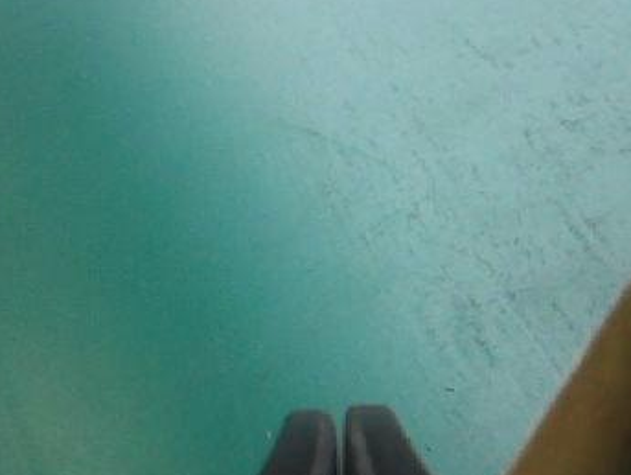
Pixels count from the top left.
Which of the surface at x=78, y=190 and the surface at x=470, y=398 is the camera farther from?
The surface at x=78, y=190.
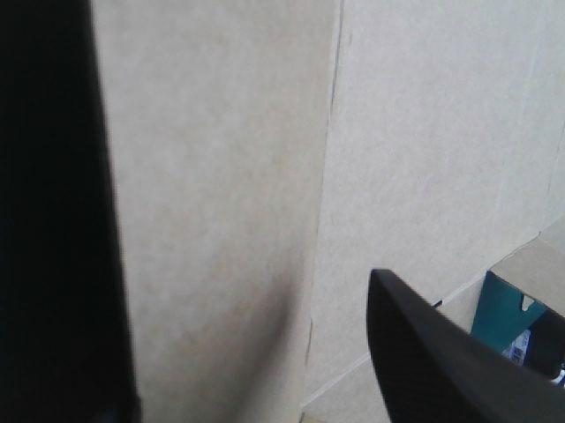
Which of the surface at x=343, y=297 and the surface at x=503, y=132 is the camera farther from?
The surface at x=503, y=132.
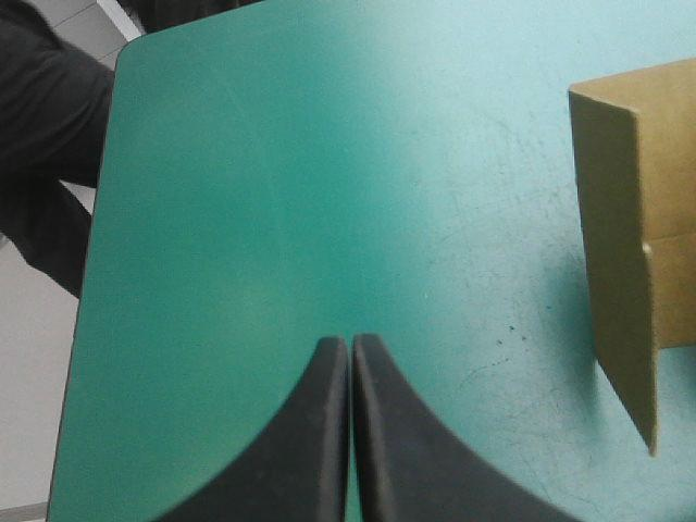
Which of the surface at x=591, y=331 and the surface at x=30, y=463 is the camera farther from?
The surface at x=30, y=463.
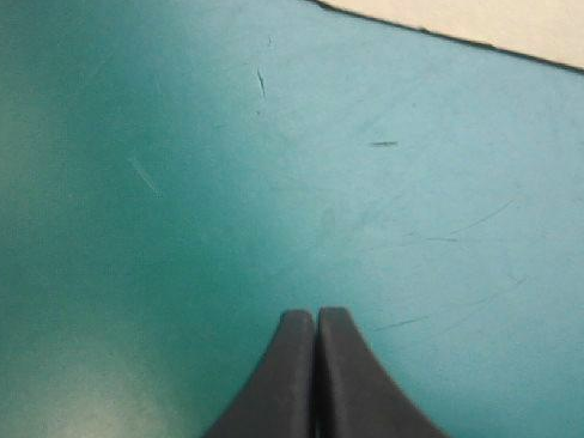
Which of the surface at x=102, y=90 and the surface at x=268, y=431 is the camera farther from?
The surface at x=102, y=90.
